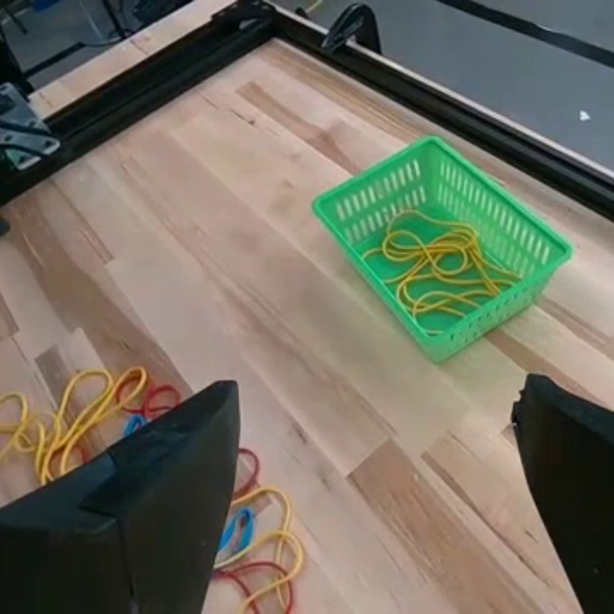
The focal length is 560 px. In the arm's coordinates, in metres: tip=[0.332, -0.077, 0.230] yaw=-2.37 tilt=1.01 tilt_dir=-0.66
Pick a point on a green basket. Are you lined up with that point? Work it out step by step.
Green basket: pixel (425, 179)
Spot straight below the gripper: (447, 601)
Error right in the picture ≈ 0.020 m, ignoring height (the point only appears left of the landing spot because of the viewpoint)
Error up in the picture ≈ 0.294 m
Picture right, in the arm's axes = (cos(yaw), sin(yaw)) = (cos(-2.37), sin(-2.37)) = (-0.717, -0.697)
Picture up, in the arm's axes = (-sin(yaw), cos(yaw)) = (0.697, -0.717)
Move = error right * picture right + error up * picture up = 0.020 * (-0.717, -0.697) + 0.294 * (0.697, -0.717) = (0.191, -0.225) m
Target = tip + move = (0.332, -0.077) + (0.191, -0.225) = (0.523, -0.302) m
Length of the move = sqrt(0.191^2 + (-0.225)^2) = 0.295 m
Lined up (within 0.02 m)? 0.295 >= 0.02, so no
